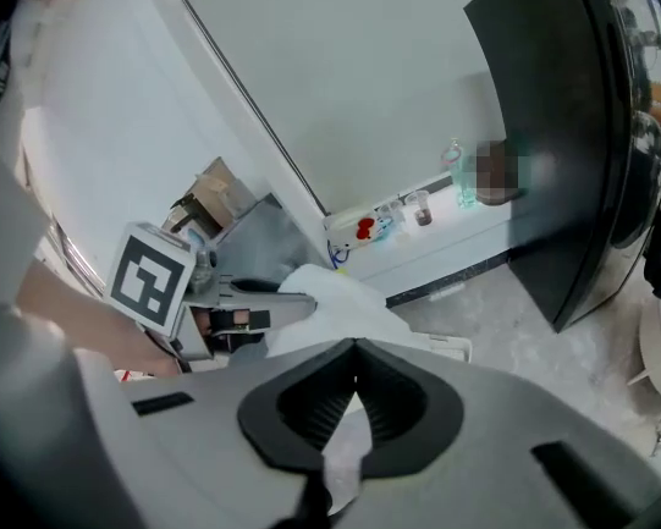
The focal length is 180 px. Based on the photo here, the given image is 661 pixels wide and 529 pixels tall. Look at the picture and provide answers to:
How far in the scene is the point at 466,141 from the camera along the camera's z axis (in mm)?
544

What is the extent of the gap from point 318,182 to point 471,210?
0.66m

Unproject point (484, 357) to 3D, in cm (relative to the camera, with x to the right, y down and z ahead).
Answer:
(58.6, 38.2, 54.0)

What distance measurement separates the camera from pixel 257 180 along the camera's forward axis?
1.858 ft

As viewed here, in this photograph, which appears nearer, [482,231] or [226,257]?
[226,257]

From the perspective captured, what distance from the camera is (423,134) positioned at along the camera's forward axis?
1.880 feet

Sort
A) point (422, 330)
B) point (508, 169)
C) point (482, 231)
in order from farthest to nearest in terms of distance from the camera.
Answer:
point (422, 330)
point (482, 231)
point (508, 169)

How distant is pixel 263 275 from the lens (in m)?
0.43

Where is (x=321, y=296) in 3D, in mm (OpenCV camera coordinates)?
(-10, 37, 214)

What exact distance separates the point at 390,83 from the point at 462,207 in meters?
0.56

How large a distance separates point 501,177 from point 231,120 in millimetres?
986

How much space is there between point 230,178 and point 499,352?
46.43 inches

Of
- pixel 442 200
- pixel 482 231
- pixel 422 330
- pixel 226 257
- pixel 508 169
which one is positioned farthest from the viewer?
pixel 422 330

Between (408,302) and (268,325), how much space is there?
2.935 ft

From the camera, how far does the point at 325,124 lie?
610 millimetres

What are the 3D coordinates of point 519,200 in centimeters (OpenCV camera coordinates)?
(66.8, -21.8, 43.2)

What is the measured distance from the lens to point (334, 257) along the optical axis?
0.79 metres

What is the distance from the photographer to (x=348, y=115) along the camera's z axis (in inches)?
22.67

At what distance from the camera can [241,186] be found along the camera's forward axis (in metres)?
0.49

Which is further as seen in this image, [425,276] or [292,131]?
[425,276]

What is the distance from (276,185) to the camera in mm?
607

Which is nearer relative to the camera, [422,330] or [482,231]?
[482,231]

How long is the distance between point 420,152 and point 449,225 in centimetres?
33.0
